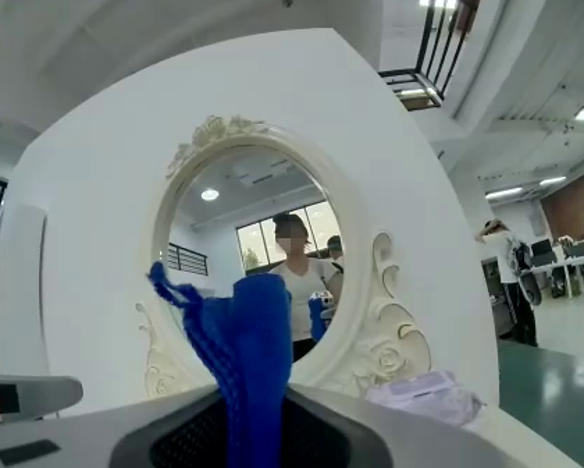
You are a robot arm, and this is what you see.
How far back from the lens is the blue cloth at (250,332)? That's 8.2 cm.
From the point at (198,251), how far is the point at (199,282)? Estimated: 8.3 cm.
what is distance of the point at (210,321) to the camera Maybe 8.6 cm.
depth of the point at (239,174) 53.9 cm from the camera.
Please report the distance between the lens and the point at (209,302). Approximately 8.9 cm.
